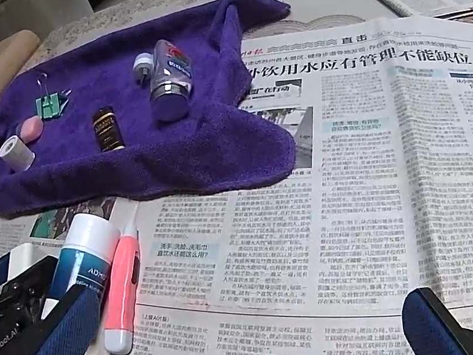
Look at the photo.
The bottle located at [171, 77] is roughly 34 mm across.
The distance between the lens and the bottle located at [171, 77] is 278 mm.
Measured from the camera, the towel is 228 mm away.
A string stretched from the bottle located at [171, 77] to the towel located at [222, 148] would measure 94 mm.
